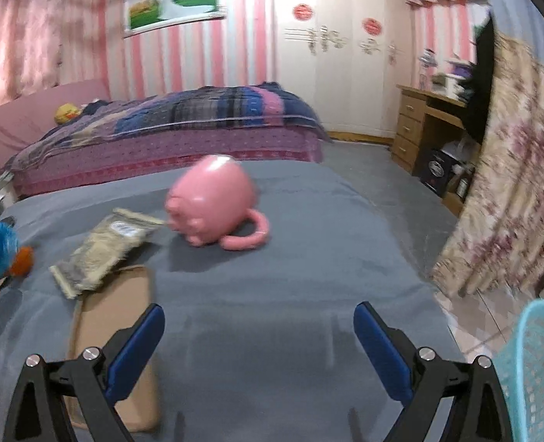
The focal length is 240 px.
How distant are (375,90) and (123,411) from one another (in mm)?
2858

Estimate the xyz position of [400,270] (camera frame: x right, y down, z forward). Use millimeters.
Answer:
(123, 45, 199)

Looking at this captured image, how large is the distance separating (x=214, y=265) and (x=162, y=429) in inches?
5.74

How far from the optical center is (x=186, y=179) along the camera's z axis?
21.4cm

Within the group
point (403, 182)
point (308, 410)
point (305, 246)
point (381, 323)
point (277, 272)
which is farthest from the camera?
point (403, 182)

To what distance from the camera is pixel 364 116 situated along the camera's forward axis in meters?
2.318

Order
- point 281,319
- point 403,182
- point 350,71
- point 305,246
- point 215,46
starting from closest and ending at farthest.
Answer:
point 281,319 < point 305,246 < point 403,182 < point 350,71 < point 215,46

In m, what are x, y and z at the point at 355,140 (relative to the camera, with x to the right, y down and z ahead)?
(0.933, -0.899, 2.438)

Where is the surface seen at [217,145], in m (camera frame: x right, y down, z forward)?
(-0.245, -0.348, 1.043)

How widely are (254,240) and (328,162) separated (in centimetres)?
172.7

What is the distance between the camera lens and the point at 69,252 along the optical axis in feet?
0.686

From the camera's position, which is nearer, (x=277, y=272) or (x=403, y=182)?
(x=277, y=272)

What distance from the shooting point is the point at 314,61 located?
1.975m

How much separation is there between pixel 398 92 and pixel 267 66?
62.14 inches

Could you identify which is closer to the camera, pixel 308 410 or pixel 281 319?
pixel 308 410

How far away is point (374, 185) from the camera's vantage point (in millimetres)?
1528

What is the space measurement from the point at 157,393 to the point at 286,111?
109.3 centimetres

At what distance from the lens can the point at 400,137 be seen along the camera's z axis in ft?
6.090

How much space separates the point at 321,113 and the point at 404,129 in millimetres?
889

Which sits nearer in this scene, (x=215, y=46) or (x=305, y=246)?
(x=305, y=246)

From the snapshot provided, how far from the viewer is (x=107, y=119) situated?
1097mm

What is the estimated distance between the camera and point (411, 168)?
5.794ft

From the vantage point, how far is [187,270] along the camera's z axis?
20.2 cm
